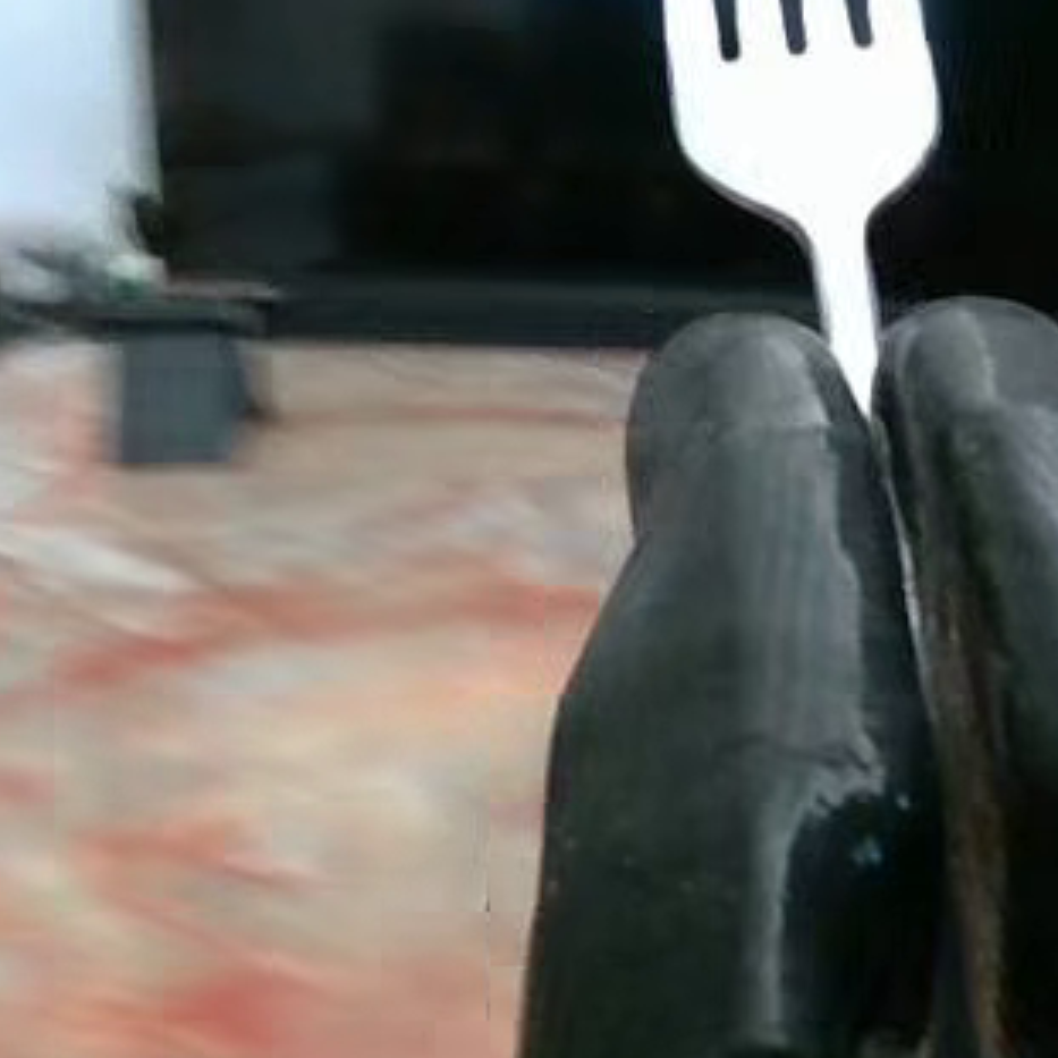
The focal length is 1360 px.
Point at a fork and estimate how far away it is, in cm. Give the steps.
Pixel: (811, 134)
Edges: (670, 54), (919, 23)
Size in pixels = sqrt((919 - 670)^2 + (54 - 23)^2) = 251 px
Real size: about 2.4 cm
Distance = focal length * real size / size in pixels = 1360 * 2.4 / 251 = 13.0 cm
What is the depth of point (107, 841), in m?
0.389
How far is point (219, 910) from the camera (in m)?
0.361
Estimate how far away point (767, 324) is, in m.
0.095
